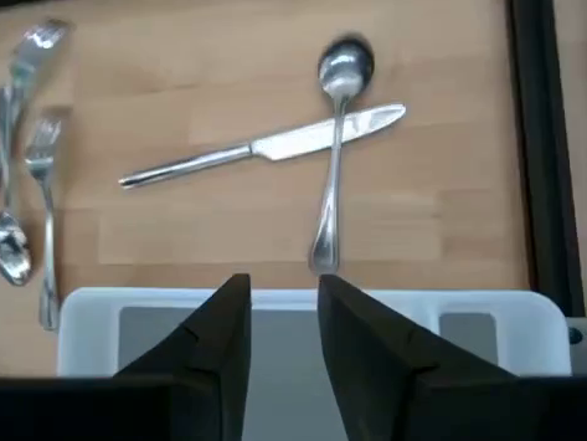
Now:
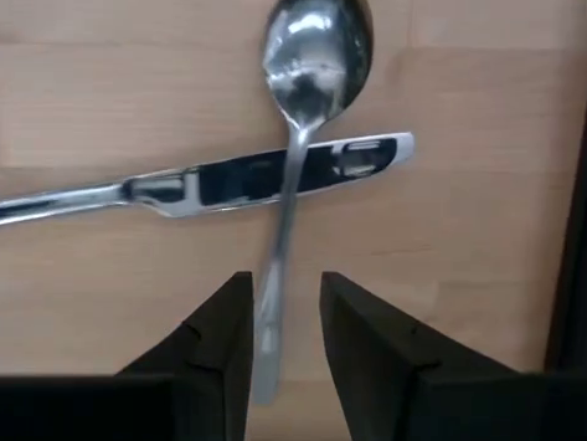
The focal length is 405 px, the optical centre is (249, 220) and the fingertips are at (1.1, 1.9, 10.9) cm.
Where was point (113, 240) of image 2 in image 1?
[243, 177]
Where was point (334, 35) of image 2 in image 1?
[353, 60]
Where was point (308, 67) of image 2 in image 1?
[341, 78]
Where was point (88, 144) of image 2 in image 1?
[231, 128]
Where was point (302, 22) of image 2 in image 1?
[337, 60]
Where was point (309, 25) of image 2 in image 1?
[341, 61]
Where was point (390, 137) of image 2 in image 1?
[391, 109]
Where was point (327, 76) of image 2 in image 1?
[350, 81]
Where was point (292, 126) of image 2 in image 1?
[335, 107]
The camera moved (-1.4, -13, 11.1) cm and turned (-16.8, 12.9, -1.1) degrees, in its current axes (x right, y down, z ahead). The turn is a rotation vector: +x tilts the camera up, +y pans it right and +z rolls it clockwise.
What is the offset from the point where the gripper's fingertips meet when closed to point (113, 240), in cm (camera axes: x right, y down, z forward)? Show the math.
Match in image 1: (243, 177)
Lens distortion: small
Corrected for the turn = (243, 177) rotated by (16.8, -12.9, 1.1) degrees = (147, 44)
Disparity in y = 44 − 240 = -196 px
Pixels from centre = 44 − 220 = -176 px
Depth = (focal length × move down − pixels from centre × move ahead) / disparity = (405 × (-13) − (-176) × 11.1) / (-196) = (-5265 − (-1953.6)) / (-196) = -3311.4 / (-196) = 16.9 cm
Right of the camera = (x − centre x) × depth / focal length = (113 − 249) × 16.9 / 405 = -5.7 cm
Down from the camera = (y − centre y) × depth / focal length = (240 − 220) × 16.9 / 405 = 0.8 cm
Offset = (right, down, depth) − fingertips = (-5.7, 0.8, 16.9) − (1.1, 1.9, 10.9) = (-6.8, -1.1, 6.0) cm
Between the fingers? no
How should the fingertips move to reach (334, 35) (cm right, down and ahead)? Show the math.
Match in image 1: (353, 60)
Lens distortion: small
Corrected for the turn = (353, 60) rotated by (16.8, -12.9, 1.1) degrees = (274, -90)
Disparity in y = -90 − 35 = -125 px
Pixels from centre = -90 − 220 = -310 px
Depth = (focal length × move down − pixels from centre × move ahead) / disparity = (405 × (-13) − (-310) × 11.1) / (-125) = (-5265 − (-3441)) / (-125) = -1824 / (-125) = 14.6 cm
Right of the camera = (x − centre x) × depth / focal length = (334 − 249) × 14.6 / 405 = 3.1 cm
Down from the camera = (y − centre y) × depth / focal length = (35 − 220) × 14.6 / 405 = -6.7 cm
Offset = (right, down, depth) − fingertips = (3.1, -6.7, 14.6) − (1.1, 1.9, 10.9) = (2.0, -8.6, 3.7) cm
Between the fingers? no
